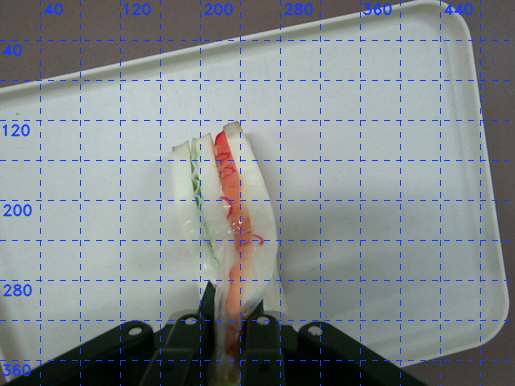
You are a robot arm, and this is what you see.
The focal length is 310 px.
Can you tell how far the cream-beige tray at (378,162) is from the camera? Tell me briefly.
Roughly 24 cm.
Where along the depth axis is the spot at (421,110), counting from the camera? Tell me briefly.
I'd estimate 23 cm.
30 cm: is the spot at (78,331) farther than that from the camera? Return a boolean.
False
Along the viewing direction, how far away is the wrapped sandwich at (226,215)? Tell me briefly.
Roughly 15 cm.
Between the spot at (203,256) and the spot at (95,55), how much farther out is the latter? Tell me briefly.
Around 6 cm deeper.
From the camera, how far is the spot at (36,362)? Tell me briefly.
Looks like 23 cm.
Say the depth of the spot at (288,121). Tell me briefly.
Looks like 23 cm.
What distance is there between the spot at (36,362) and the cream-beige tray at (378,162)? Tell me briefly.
About 30 cm.
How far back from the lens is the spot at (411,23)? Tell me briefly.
23 cm, roughly.
